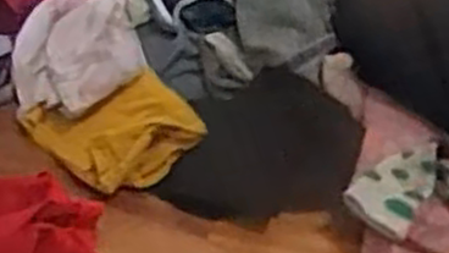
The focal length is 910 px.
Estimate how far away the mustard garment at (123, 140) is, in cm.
105.9
